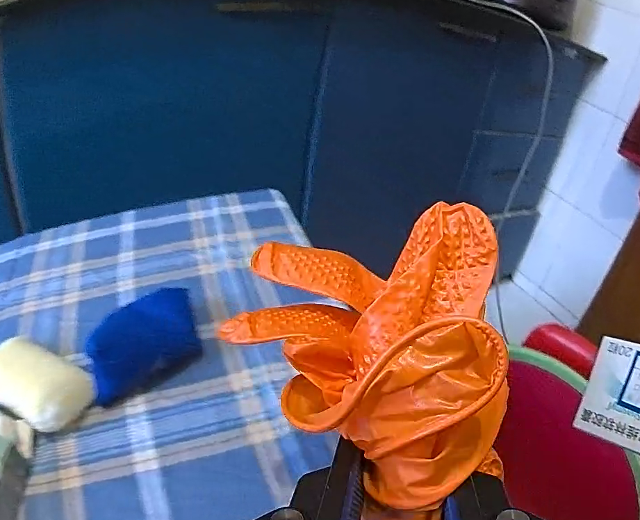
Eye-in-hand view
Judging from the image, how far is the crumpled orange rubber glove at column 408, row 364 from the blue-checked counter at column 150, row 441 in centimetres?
roughly 18.1 centimeters

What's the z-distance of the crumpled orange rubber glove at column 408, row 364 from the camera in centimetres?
roughly 9.1 centimeters

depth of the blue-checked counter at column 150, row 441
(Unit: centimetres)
roughly 20.9 centimeters

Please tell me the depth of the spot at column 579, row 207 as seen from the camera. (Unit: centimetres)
roughly 104.4 centimeters

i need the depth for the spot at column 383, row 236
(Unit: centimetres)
roughly 90.6 centimeters

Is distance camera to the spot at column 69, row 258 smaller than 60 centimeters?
yes

